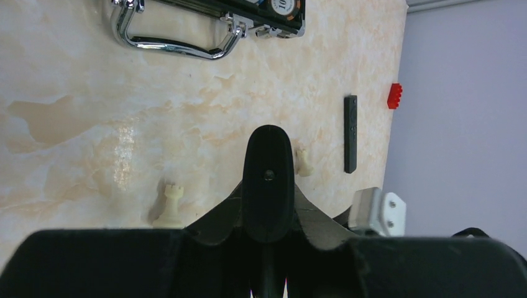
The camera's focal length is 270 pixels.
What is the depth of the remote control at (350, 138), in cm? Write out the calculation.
Physical size ≈ 15.1 cm
Edge pixels: (350, 95), (350, 172)
Size in the image = 172 - 95 = 77 px
Depth = focal length × physical size / size in the image = 270 × 15.1 / 77 = 52.9 cm
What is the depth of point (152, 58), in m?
0.209
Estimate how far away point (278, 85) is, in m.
0.338
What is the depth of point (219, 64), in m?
0.262
